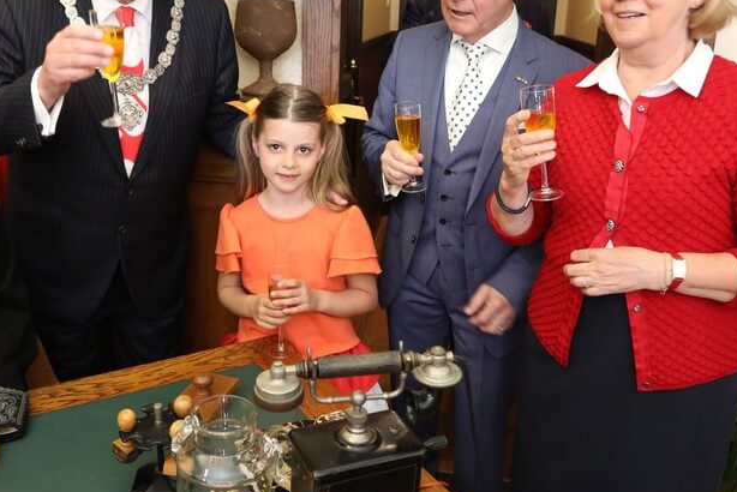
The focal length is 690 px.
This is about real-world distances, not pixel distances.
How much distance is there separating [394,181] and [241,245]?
0.49 m

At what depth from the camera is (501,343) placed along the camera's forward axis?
190 cm

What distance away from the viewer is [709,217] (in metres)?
1.41

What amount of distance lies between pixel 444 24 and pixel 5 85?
119cm

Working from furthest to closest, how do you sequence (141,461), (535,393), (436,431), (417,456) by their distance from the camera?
(436,431)
(535,393)
(141,461)
(417,456)

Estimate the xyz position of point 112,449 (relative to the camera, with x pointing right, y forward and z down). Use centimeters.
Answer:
(-45, 118, 36)

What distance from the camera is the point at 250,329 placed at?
6.24 feet

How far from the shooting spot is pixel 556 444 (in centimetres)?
167

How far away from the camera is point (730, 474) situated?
2.08 m

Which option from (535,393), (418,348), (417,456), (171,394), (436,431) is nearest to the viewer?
(417,456)

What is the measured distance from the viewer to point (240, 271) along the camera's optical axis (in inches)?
77.2

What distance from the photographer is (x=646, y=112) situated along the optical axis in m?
1.41

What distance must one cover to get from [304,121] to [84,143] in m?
0.60

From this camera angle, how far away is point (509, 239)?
1653 millimetres

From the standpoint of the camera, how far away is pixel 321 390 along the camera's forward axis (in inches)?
59.0

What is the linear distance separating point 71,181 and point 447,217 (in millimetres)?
1027

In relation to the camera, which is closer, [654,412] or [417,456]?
[417,456]

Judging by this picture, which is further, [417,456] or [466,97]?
[466,97]

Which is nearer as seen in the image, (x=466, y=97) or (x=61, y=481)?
(x=61, y=481)

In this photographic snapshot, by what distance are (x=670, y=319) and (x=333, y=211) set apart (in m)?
0.88

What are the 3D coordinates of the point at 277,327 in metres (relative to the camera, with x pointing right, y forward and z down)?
(-0.24, 1.76, 0.20)

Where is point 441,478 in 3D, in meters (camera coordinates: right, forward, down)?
(0.25, 2.65, 0.84)

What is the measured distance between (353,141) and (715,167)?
368cm
